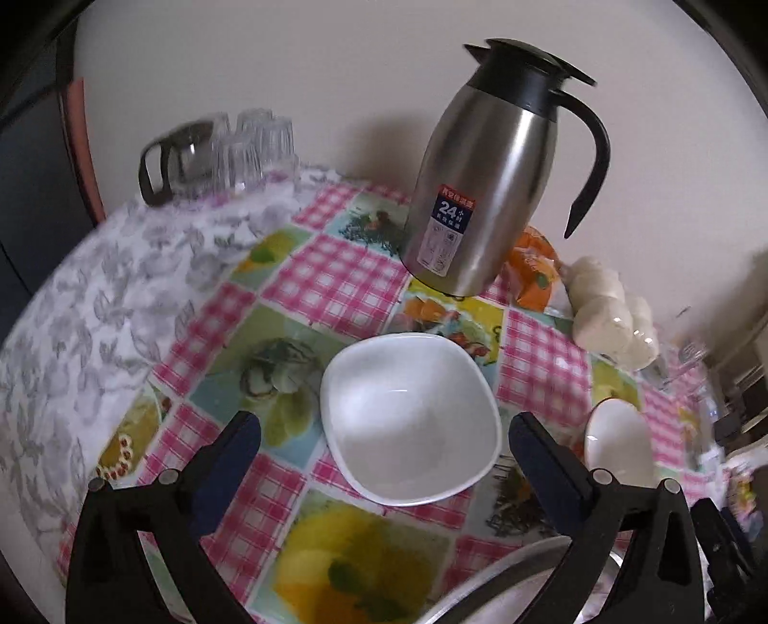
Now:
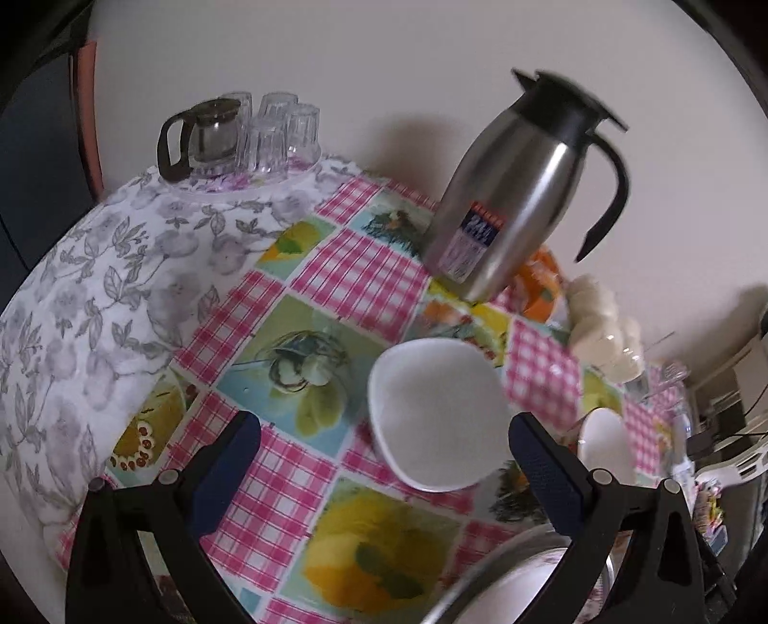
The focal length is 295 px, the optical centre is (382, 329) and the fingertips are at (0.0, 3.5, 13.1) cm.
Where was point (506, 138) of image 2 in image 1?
[466, 115]
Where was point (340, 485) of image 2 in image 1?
[309, 497]
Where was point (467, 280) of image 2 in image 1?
[450, 273]
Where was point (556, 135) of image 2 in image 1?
[519, 103]
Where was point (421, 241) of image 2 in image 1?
[402, 239]
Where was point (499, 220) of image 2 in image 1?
[469, 201]
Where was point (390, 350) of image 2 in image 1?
[350, 348]
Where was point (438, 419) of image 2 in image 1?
[414, 424]
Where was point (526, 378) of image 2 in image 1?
[525, 374]
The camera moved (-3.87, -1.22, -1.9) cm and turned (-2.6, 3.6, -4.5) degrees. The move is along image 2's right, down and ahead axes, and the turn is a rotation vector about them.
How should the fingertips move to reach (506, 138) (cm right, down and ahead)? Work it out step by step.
Match in image 1: (466, 115)
Lens distortion: too large to triangulate
Estimated depth ≈ 20.5 cm
Right of the camera ≈ 11.0 cm
Down from the camera ≈ -17.1 cm
Offset = (right, down, depth) − fingertips = (11.0, -17.1, 20.5) − (0.0, 3.5, 13.1) = (11.0, -20.6, 7.4) cm
Between the fingers? no
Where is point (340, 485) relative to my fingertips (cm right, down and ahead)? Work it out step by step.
Match in image 1: (309, 497)
Lens distortion: too large to triangulate
Estimated depth ≈ 19.9 cm
Right of the camera ≈ -3.2 cm
Down from the camera ≈ 11.7 cm
Offset = (right, down, depth) − fingertips = (-3.2, 11.7, 19.9) − (0.0, 3.5, 13.1) = (-3.2, 8.2, 6.8) cm
Between the fingers? no
